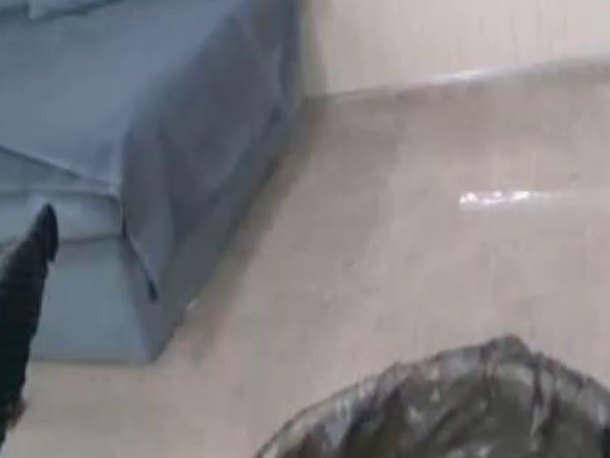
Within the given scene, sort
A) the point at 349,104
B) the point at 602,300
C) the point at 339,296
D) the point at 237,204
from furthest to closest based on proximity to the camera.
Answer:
the point at 349,104, the point at 237,204, the point at 339,296, the point at 602,300

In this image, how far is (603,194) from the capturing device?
1.099 m

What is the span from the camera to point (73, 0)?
1509mm

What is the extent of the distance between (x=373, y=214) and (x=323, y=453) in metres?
0.772

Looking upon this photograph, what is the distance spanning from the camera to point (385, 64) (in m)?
1.632

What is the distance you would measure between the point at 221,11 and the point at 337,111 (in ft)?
1.447

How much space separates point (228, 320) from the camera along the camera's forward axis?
3.545ft

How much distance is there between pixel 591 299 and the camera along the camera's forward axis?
3.013 ft

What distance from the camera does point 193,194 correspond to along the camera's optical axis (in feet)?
3.541

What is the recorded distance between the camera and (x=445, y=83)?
1.588 metres

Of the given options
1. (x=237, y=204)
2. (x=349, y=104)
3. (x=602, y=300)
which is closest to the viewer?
(x=602, y=300)

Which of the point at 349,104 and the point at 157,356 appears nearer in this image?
the point at 157,356

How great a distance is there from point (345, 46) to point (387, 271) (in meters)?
0.674

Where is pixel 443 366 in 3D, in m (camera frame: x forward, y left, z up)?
(0.473, -0.093, -0.070)

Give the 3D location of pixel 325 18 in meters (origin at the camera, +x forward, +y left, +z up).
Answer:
(1.621, -0.049, 0.370)

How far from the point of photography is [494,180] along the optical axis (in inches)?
47.64

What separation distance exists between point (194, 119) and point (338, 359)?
1.219 ft

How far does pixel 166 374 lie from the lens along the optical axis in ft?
3.339

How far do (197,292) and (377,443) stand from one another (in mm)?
722

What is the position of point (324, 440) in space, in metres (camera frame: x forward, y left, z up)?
(0.475, -0.013, -0.109)

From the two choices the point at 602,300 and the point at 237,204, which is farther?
the point at 237,204

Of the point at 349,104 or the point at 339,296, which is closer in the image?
the point at 339,296

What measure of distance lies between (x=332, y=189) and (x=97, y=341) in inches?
19.47
